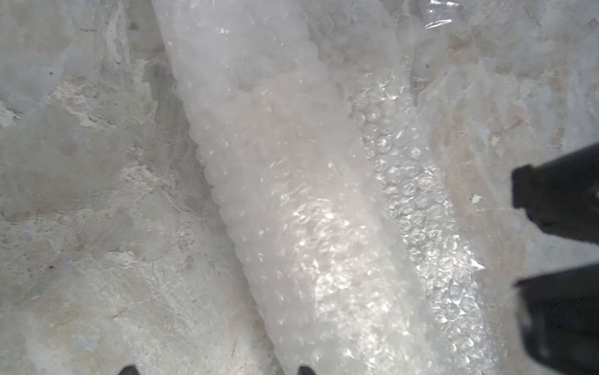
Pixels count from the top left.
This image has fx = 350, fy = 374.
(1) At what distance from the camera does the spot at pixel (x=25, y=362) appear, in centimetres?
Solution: roughly 14.4 cm
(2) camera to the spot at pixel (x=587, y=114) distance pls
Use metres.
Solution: roughly 0.310 m
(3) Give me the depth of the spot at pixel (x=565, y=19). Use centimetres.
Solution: roughly 30.8 cm
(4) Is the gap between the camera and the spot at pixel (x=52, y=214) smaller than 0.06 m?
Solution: no
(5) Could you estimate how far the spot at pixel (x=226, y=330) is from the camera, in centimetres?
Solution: roughly 18.6 cm
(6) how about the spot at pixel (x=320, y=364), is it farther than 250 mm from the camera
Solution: no
